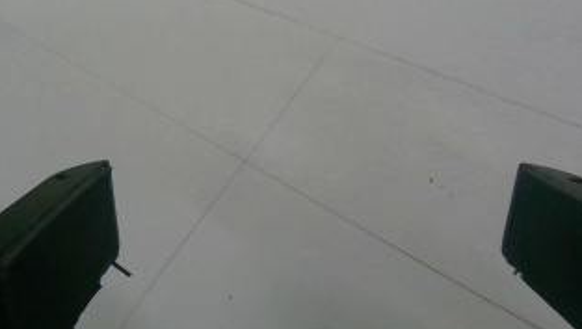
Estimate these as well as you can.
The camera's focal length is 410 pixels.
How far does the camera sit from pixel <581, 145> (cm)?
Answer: 18.6 centimeters
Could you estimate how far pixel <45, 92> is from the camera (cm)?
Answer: 24.9 centimeters
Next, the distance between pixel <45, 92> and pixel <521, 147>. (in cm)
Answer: 27.2 centimeters
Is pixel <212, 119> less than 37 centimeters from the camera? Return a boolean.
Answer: True
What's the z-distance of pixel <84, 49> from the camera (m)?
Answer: 0.261 meters
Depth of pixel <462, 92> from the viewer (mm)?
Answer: 207 millimeters
